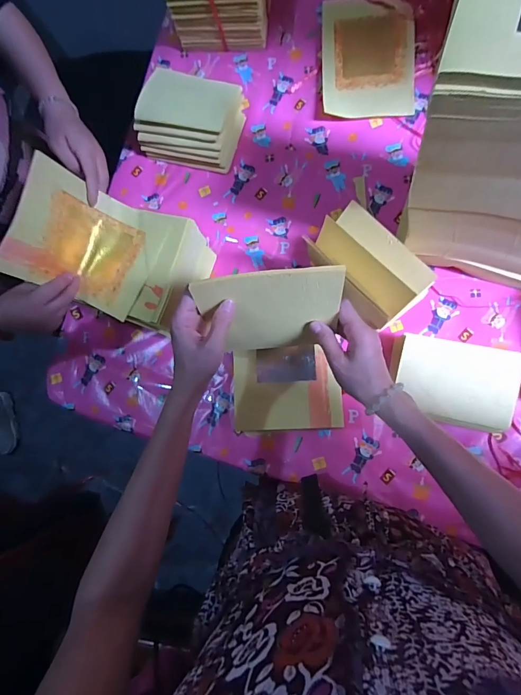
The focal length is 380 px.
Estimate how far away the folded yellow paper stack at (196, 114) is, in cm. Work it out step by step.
Endpoints: (135, 108), (241, 132)
Real size ≈ 20.0 cm
Size in pixels = √((241 - 135)² + (132 - 108)²) = 109 px
Depth = focal length · real size / size in pixels = 380 · 20.0 / 109 = 69.7 cm
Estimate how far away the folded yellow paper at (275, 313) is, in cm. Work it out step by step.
Endpoints: (189, 294), (345, 277)
Real size ≈ 18.5 cm
Size in pixels = √((345 - 189)² + (294 - 277)²) = 157 px
Depth = focal length · real size / size in pixels = 380 · 18.5 / 157 = 44.8 cm
